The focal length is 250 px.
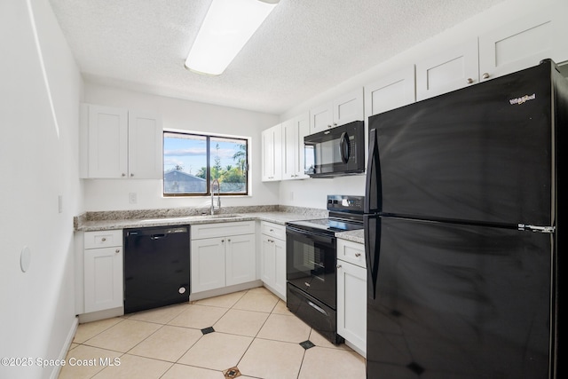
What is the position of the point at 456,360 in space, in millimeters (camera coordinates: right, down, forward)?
(717, 712, 1045)

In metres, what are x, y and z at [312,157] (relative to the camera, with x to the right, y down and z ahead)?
(0.31, -0.35, 2.72)

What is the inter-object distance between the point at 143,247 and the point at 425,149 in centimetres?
272

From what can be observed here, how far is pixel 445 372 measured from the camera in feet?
3.53

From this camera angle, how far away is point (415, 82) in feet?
5.85

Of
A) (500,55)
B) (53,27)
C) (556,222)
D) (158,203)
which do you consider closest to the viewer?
(556,222)

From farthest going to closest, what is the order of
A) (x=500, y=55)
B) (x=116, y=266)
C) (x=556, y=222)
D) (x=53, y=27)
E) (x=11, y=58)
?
(x=116, y=266) > (x=53, y=27) > (x=500, y=55) > (x=11, y=58) > (x=556, y=222)

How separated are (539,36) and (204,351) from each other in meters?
2.92

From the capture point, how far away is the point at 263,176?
3.90 meters

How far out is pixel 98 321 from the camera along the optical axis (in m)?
2.48

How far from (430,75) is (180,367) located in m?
2.69

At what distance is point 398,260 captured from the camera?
1.27 m

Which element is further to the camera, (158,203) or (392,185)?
(158,203)

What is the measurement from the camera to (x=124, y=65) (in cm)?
247

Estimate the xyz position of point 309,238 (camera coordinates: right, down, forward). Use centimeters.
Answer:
(23, 45, 233)

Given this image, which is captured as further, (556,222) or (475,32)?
(475,32)

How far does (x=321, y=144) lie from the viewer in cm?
258

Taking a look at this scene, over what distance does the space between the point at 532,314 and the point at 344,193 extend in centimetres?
200

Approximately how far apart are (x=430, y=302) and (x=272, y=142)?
285 centimetres

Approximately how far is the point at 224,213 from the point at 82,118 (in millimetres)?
1917

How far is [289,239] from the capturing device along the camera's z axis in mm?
2631

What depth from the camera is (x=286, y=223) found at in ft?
8.84

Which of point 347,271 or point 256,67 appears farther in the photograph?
point 256,67
